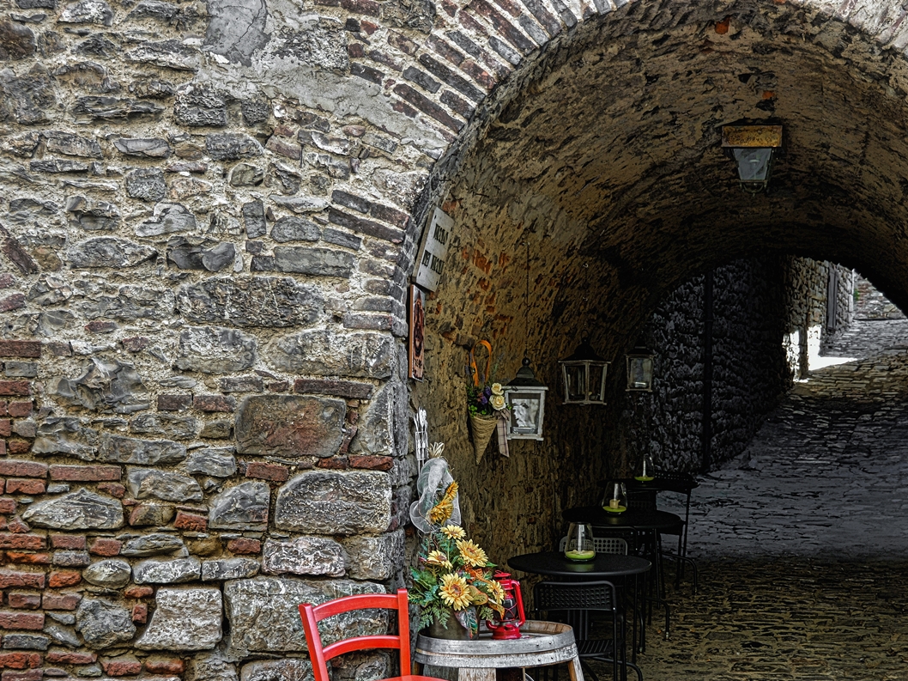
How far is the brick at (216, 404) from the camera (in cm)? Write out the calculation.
Endpoints: (193, 402), (233, 403)
Real size ≈ 14.3 cm
Size in pixels = √((233 - 193)² + (403 - 402)²) = 40 px
Focal length ≈ 1980 px
Depth = focal length · real size / size in pixels = 1980 · 14.3 / 40 = 707.9 cm
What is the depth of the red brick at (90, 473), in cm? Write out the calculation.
Endpoints: (49, 473), (121, 474)
Real size ≈ 25.2 cm
Size in pixels = √((121 - 49)² + (474 - 473)²) = 72 px
Depth = focal length · real size / size in pixels = 1980 · 25.2 / 72 = 693.0 cm
